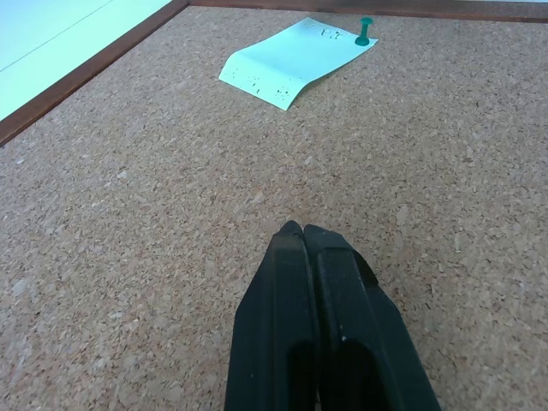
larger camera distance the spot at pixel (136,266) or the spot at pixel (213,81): the spot at pixel (213,81)
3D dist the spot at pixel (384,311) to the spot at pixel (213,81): 0.150 m
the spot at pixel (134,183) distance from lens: 0.137 m
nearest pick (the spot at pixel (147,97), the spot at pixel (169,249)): the spot at pixel (169,249)
